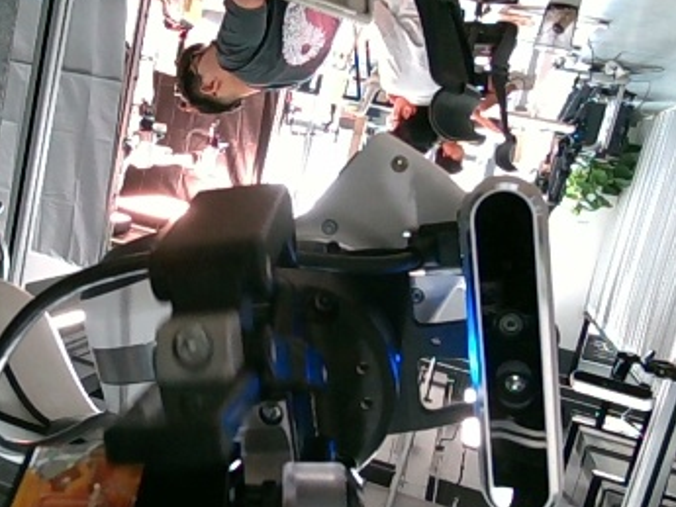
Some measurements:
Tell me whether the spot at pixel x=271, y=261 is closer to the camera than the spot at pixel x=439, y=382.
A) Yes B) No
A
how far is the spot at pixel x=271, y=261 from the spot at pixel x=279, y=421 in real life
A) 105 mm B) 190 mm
A
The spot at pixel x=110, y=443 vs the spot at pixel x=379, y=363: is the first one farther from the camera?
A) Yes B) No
B
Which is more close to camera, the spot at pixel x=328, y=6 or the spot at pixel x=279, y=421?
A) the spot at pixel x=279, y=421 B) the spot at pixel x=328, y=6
A
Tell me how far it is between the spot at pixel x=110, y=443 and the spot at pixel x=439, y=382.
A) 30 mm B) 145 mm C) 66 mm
B
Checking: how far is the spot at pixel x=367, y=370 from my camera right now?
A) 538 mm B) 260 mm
B
